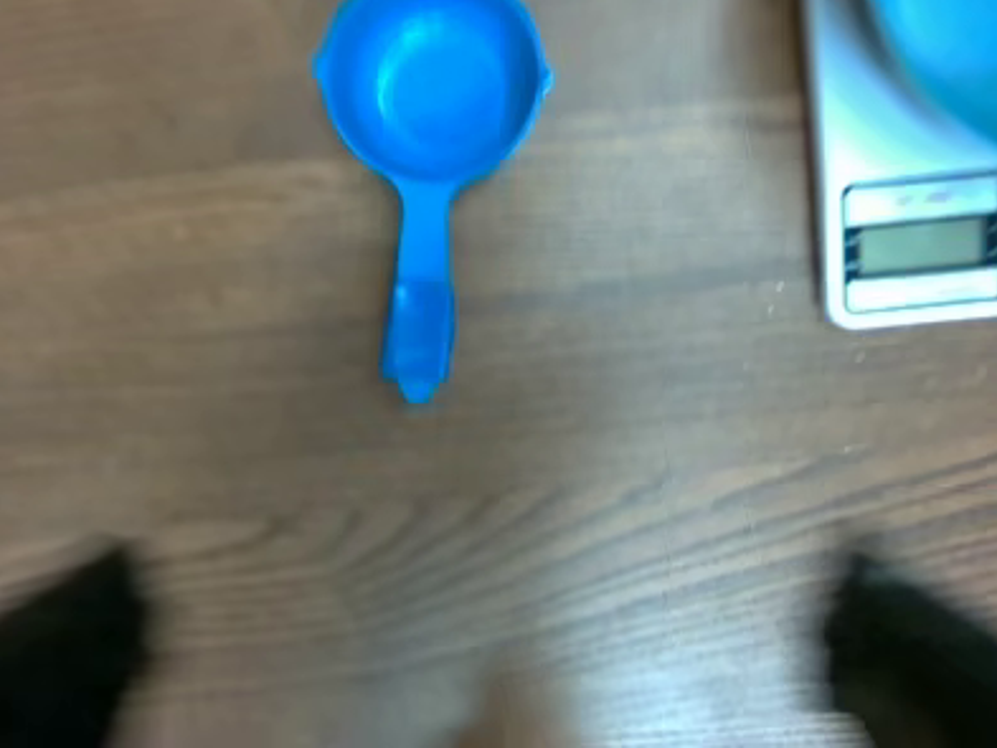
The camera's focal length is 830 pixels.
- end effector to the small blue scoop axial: 29.8 cm
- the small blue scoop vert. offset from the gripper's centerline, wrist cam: 0.3 cm up
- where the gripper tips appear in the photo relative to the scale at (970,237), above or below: below
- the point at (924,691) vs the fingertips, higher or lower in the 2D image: lower
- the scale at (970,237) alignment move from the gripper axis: 19.7 cm to the right, 5.8 cm down
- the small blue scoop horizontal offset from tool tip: 3.2 cm to the left
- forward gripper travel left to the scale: 25.0 cm
